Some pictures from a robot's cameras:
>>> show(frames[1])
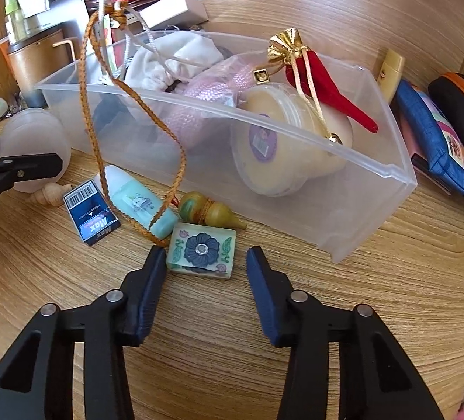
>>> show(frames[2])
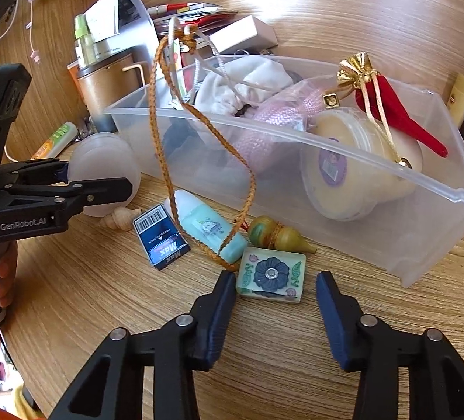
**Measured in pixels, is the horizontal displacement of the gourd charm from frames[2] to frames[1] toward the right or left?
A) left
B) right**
A

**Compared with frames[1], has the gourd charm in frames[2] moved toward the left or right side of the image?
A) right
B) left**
A

